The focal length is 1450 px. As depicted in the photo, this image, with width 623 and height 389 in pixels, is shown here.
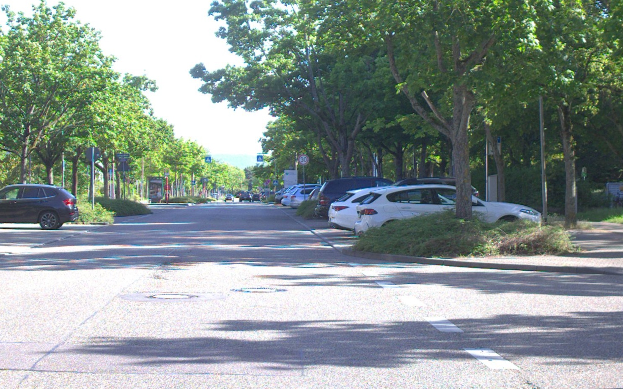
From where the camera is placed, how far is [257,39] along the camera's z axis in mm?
65635

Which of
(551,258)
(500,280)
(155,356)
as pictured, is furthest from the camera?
(551,258)

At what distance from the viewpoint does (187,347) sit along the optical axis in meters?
13.3

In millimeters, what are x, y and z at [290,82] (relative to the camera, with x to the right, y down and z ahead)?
(-924, -4925, 63963)

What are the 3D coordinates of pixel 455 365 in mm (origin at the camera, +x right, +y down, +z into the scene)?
(1202, 1425, 12156)

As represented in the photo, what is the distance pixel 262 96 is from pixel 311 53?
2.98m

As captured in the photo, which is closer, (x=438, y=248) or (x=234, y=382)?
(x=234, y=382)

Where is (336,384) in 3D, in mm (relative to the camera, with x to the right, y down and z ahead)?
(186, 1443, 11073)

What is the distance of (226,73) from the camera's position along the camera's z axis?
6494 cm

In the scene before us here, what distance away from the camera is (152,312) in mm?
16715

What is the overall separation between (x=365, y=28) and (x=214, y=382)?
2159cm

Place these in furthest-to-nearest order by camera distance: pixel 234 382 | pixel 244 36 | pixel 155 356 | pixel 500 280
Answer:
pixel 244 36, pixel 500 280, pixel 155 356, pixel 234 382

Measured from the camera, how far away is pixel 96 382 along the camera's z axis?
11.0m

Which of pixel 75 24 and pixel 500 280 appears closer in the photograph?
pixel 500 280

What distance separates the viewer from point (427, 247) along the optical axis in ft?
96.3

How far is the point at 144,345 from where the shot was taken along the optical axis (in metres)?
13.4

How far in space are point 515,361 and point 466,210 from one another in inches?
734

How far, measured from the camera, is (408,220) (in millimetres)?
31787

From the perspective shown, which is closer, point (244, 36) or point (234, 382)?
point (234, 382)

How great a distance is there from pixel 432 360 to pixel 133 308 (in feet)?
18.4

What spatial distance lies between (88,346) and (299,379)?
285cm

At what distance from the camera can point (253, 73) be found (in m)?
64.4

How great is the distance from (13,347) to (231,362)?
219 cm
